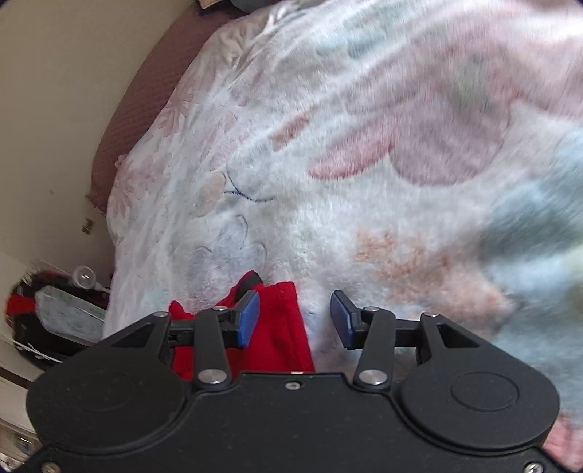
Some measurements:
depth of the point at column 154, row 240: 0.67 m
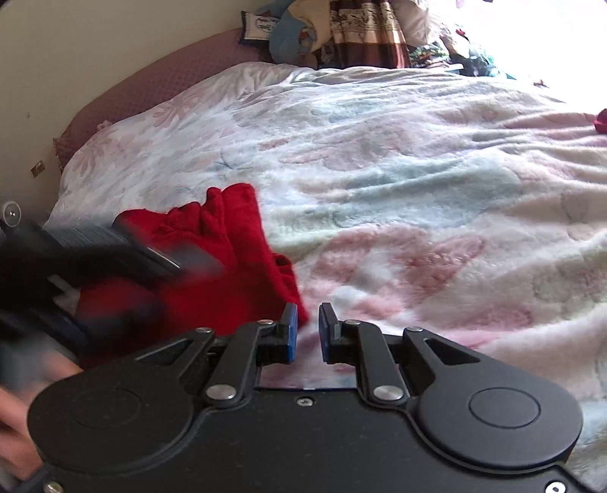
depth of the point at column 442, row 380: 0.06 m
